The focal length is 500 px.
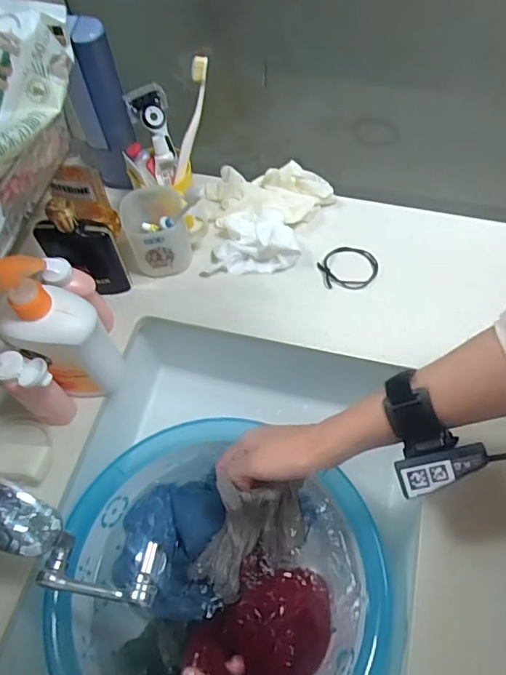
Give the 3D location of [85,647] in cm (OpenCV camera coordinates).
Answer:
(-16.0, 29.6, 47.9)

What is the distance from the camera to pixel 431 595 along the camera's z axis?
0.473 m

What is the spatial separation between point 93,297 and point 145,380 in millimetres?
184

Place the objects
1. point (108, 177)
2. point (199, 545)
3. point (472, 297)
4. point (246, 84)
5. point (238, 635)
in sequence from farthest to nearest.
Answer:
1. point (246, 84)
2. point (108, 177)
3. point (472, 297)
4. point (199, 545)
5. point (238, 635)

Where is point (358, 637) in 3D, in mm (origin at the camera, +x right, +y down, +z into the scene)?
(101, 285, 477)

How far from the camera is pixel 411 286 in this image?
0.601 metres

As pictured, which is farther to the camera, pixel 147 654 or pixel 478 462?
pixel 147 654

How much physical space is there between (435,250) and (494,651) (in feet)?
1.397

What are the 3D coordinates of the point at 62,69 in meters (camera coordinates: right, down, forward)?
(-0.153, -0.215, 0.403)

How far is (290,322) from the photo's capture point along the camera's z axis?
57.4cm

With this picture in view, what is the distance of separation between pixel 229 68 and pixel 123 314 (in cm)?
42.4

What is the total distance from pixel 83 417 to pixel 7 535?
17.4 cm

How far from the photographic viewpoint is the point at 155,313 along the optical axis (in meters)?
0.594

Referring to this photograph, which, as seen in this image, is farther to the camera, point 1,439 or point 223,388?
point 223,388

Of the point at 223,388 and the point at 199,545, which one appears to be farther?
the point at 223,388

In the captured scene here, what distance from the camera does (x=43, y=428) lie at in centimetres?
52.8

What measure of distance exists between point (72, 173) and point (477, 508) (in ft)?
1.773

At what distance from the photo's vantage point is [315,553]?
1.774 feet

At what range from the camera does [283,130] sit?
29.39 inches

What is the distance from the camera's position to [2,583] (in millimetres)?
464

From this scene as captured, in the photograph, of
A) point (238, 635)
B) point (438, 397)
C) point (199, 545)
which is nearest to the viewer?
point (438, 397)

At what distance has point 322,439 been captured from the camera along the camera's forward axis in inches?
16.45

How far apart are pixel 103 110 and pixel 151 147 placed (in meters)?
0.066
